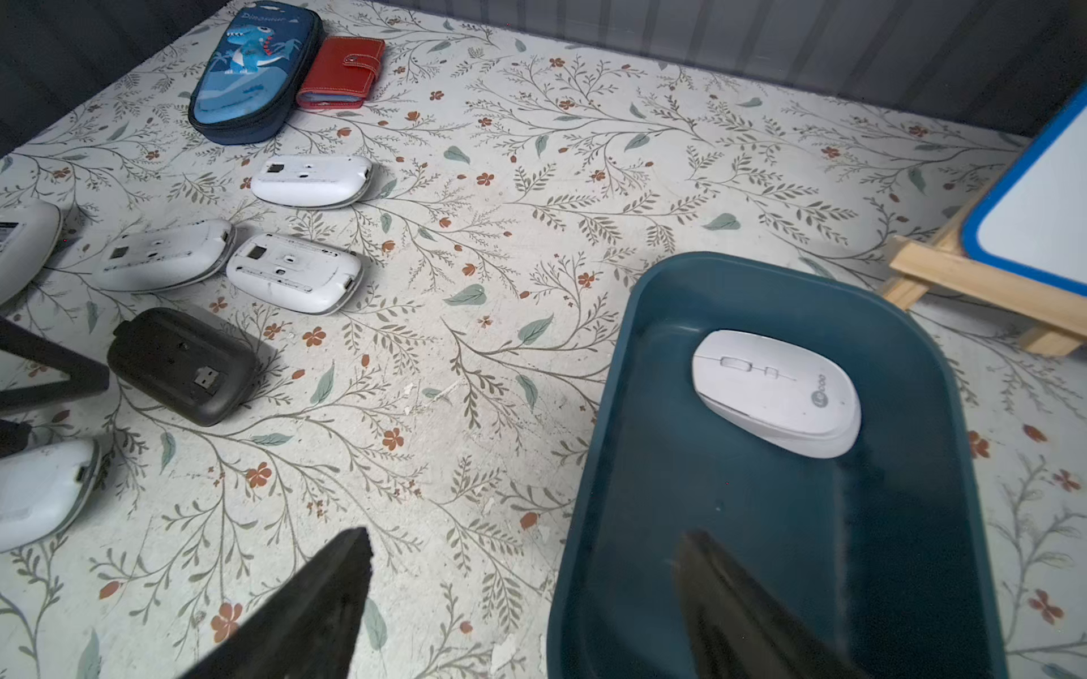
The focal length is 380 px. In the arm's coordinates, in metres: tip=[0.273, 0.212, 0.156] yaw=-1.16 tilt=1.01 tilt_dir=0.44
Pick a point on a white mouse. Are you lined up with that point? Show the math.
White mouse: pixel (779, 390)
Spot straight below the gripper: (539, 566)
Offset right in the image ≈ 0.143 m
Offset up in the image ≈ 0.085 m
Image right, in the arm's axes = (cos(yaw), sin(yaw)) = (cos(-1.16), sin(-1.16)) = (0.399, -0.917)
Image up, in the arm's axes = (-sin(yaw), cos(yaw)) = (0.917, 0.399)
Move = offset right × image right + offset up × image up = 0.143 × (0.399, -0.917) + 0.085 × (0.917, 0.399) = (0.135, -0.097) m
Goal = tip + move = (0.273, 0.212) + (0.135, -0.097) = (0.408, 0.115) m
Length of the move = √(0.135² + (-0.097)²) = 0.166 m
Lined up (within 0.02 m)? 0.166 ≥ 0.02, so no
